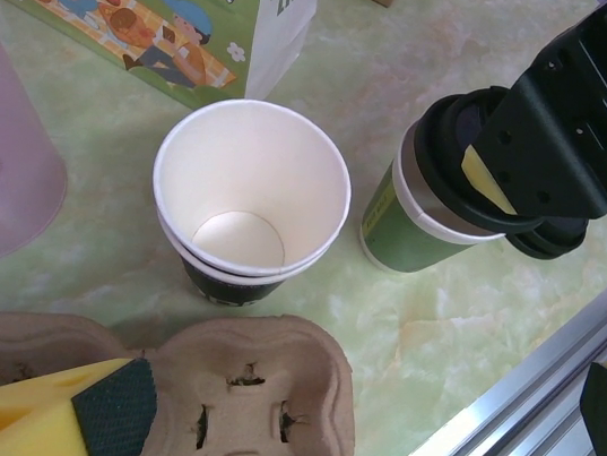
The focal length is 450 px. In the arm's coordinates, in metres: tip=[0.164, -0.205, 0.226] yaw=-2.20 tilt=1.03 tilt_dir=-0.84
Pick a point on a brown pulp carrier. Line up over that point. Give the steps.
Brown pulp carrier: pixel (249, 397)
Spot straight below the gripper: (257, 411)
Offset right in the image ≈ -0.006 m
Offset up in the image ≈ 0.007 m
Image right, in the arm's axes = (cos(yaw), sin(yaw)) = (cos(-2.20), sin(-2.20)) = (-0.589, -0.808)
Image up, in the arm's axes = (-sin(yaw), cos(yaw)) = (0.808, -0.589)
Move = offset right × image right + offset up × image up = -0.006 × (-0.589, -0.808) + 0.007 × (0.808, -0.589) = (0.009, 0.001) m
New position = tip + move = (0.164, -0.205) + (0.009, 0.001) = (0.173, -0.204) m
Distance to move = √(0.009² + 0.001²) = 0.009 m
Lined up already (within 0.02 m)? 0.009 < 0.02, so yes
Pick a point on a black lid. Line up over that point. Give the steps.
Black lid: pixel (452, 160)
Spot straight below the gripper: (257, 411)
Offset right in the image ≈ 0.069 m
Offset up in the image ≈ 0.112 m
Image right, in the arm's axes = (cos(yaw), sin(yaw)) = (cos(-2.20), sin(-2.20)) = (-0.589, -0.808)
Image up, in the arm's axes = (-sin(yaw), cos(yaw)) = (0.808, -0.589)
Move = offset right × image right + offset up × image up = 0.069 × (-0.589, -0.808) + 0.112 × (0.808, -0.589) = (0.050, -0.122) m
New position = tip + move = (0.164, -0.205) + (0.050, -0.122) = (0.214, -0.327) m
Distance to move = √(0.050² + (-0.122)²) = 0.132 m
Lined up already (within 0.02 m)? 0.132 ≥ 0.02, so no
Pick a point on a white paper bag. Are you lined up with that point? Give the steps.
White paper bag: pixel (170, 1)
Spot straight below the gripper: (257, 411)
Offset right in the image ≈ -0.091 m
Offset up in the image ≈ 0.223 m
Image right, in the arm's axes = (cos(yaw), sin(yaw)) = (cos(-2.20), sin(-2.20)) = (-0.589, -0.808)
Image up, in the arm's axes = (-sin(yaw), cos(yaw)) = (0.808, -0.589)
Move = offset right × image right + offset up × image up = -0.091 × (-0.589, -0.808) + 0.223 × (0.808, -0.589) = (0.234, -0.058) m
New position = tip + move = (0.164, -0.205) + (0.234, -0.058) = (0.398, -0.263) m
Distance to move = √(0.234² + (-0.058)²) = 0.241 m
Lined up (within 0.02 m)? 0.241 ≥ 0.02, so no
